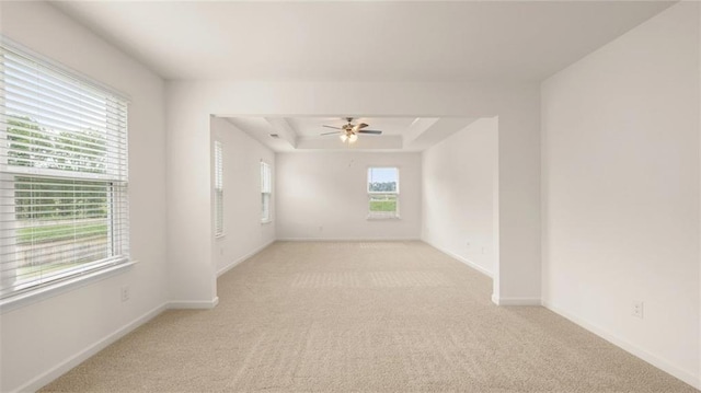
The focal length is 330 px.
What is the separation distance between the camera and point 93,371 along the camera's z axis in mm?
2268

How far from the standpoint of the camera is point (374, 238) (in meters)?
8.79

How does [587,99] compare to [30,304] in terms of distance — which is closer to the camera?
[30,304]

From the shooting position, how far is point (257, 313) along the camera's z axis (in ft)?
10.9

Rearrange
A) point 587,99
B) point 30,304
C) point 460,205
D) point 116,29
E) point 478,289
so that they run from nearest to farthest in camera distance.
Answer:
point 30,304
point 116,29
point 587,99
point 478,289
point 460,205

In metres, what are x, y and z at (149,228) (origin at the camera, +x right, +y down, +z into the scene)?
(-1.97, 0.31, 3.20)

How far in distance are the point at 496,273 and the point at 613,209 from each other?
1366 millimetres

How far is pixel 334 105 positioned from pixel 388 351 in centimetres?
247

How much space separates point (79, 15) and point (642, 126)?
4.14 m

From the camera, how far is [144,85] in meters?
3.16

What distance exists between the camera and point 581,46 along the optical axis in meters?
2.76

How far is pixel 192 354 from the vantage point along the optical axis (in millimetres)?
2500

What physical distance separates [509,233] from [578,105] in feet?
4.68

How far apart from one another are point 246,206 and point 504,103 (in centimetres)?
473

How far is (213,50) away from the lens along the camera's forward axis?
111 inches

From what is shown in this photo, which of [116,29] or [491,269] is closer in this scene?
[116,29]

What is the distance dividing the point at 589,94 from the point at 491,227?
94.8 inches

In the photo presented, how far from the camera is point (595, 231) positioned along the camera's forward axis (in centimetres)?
287

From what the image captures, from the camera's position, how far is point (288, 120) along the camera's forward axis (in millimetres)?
6078

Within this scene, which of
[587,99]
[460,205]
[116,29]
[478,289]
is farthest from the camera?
[460,205]

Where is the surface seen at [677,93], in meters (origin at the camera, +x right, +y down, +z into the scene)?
(2.19, -0.69, 2.19)

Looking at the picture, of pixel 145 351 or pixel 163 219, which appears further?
pixel 163 219

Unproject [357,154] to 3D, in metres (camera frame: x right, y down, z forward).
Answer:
(0.19, -1.11, 8.71)
